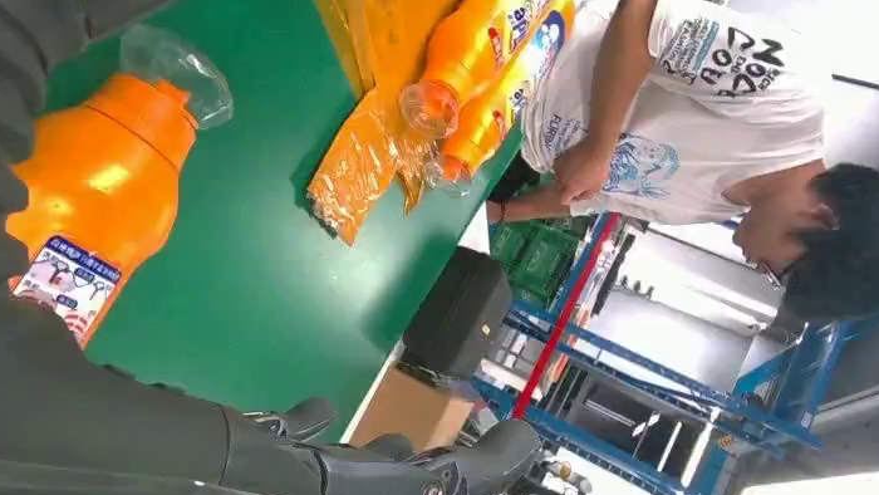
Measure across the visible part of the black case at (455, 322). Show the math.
Physical size ≈ 21.4 cm
Edge pixels: (431, 370), (490, 258)
Apparent size = √((490 − 431)² + (370 − 258)²) = 127 px
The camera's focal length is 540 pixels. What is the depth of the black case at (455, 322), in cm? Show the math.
Depth = focal length × physical size / apparent size = 540 × 21.4 / 127 = 91.0 cm
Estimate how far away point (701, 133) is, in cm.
83.2
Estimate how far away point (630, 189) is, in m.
0.967
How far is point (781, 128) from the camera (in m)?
0.769
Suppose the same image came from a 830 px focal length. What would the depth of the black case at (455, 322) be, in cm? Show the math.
Depth = focal length × physical size / apparent size = 830 × 21.4 / 127 = 139.9 cm
